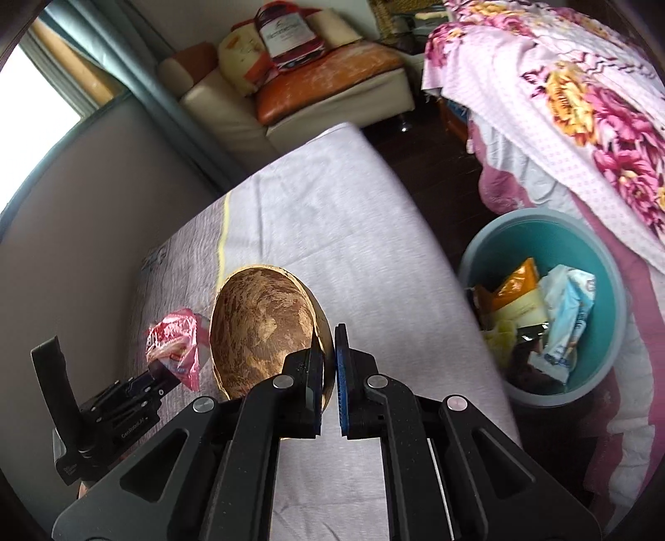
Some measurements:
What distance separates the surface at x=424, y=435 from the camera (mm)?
about 53 mm
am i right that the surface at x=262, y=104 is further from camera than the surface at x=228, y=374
yes
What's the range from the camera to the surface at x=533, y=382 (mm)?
about 238 mm
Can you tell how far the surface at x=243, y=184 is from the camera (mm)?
about 427 mm
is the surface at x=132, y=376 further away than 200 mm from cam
yes
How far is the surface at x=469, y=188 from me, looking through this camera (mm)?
about 818 mm
